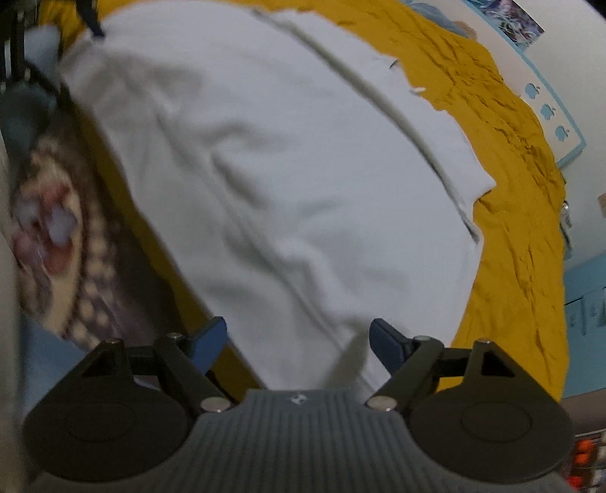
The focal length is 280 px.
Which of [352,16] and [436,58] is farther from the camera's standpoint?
[436,58]

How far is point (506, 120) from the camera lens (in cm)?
95.3

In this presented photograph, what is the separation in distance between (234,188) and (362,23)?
0.80 m

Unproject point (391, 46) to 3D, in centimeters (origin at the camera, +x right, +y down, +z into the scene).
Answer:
(25.8, -59.0, 60.6)

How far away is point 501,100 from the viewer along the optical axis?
38.95 inches

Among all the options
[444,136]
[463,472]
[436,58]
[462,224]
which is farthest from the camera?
[436,58]

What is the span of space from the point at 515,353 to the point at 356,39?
657 mm

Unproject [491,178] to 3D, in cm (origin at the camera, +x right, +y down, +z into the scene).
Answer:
(38.0, -15.4, 45.4)

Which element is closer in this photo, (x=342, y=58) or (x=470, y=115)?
(x=342, y=58)

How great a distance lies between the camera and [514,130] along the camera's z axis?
95.8 centimetres

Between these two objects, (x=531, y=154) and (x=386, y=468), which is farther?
(x=531, y=154)

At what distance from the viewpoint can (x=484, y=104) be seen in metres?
0.94

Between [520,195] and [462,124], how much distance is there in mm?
245

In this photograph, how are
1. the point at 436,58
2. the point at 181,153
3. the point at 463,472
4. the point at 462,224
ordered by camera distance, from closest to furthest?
1. the point at 463,472
2. the point at 181,153
3. the point at 462,224
4. the point at 436,58

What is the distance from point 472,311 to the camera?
24.8cm

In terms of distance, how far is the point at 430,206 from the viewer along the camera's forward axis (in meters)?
0.27

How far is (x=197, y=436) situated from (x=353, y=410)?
3.4 centimetres

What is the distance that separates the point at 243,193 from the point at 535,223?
29.87 inches

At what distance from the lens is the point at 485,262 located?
0.29 metres

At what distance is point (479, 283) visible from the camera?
0.27 metres

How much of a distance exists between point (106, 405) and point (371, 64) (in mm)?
589

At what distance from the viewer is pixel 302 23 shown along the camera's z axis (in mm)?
389

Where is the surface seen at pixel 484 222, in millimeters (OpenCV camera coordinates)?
(273, -50, 353)
